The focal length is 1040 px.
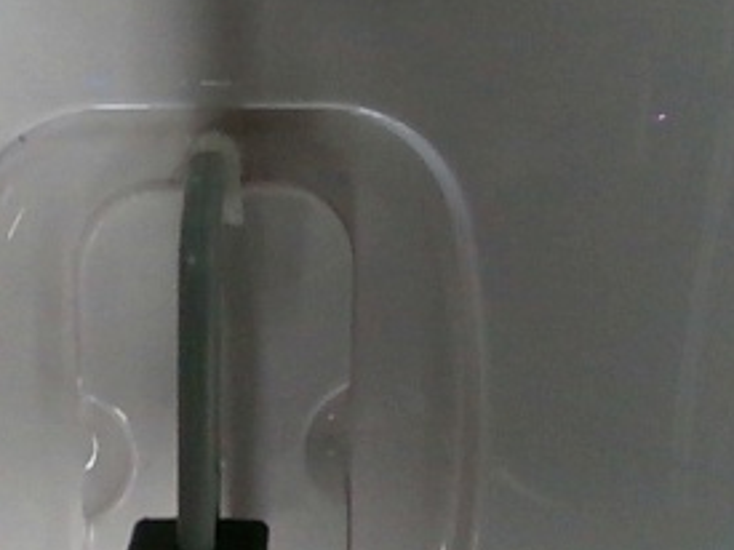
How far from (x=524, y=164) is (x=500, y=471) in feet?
0.220

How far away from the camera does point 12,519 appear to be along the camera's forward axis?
197mm

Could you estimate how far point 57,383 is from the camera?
19.5cm

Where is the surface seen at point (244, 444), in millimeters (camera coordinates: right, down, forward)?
(-25, 34, 211)

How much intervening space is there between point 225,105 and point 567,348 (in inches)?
3.59

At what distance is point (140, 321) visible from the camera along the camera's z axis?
0.640ft

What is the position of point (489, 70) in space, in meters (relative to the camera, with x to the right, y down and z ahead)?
(0.025, -0.042, 0.212)

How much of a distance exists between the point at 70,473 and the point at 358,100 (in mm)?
92

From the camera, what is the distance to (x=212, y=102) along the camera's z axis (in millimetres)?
198

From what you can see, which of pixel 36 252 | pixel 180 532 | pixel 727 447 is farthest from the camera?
pixel 727 447

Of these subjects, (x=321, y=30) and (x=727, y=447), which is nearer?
(x=321, y=30)

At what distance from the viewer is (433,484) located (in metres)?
0.228

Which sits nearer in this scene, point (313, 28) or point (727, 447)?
point (313, 28)

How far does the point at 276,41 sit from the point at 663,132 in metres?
0.085

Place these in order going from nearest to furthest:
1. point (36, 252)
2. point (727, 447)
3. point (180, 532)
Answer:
point (180, 532) < point (36, 252) < point (727, 447)

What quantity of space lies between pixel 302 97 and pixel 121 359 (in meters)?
0.062

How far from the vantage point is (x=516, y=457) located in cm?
23.3

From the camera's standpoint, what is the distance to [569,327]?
0.230m

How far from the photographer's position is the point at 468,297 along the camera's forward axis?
22.2 cm

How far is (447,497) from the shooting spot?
23.0 cm

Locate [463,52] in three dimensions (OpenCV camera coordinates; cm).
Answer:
(1.9, -4.5, 21.0)

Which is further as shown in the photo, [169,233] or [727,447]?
[727,447]
